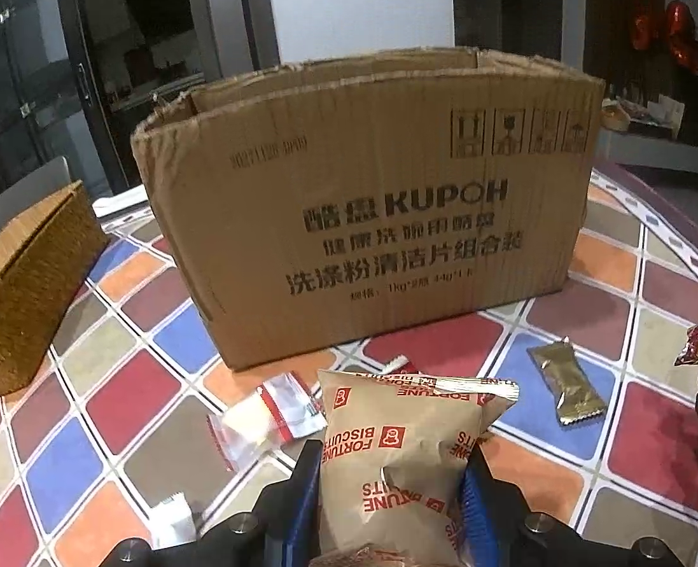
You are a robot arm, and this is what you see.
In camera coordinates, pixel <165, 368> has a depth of 245mm.
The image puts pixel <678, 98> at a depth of 1712mm.
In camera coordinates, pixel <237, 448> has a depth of 179mm.
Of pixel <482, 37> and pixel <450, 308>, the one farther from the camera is pixel <482, 37>.
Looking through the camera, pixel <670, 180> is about 1943mm away.
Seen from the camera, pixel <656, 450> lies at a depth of 143mm.
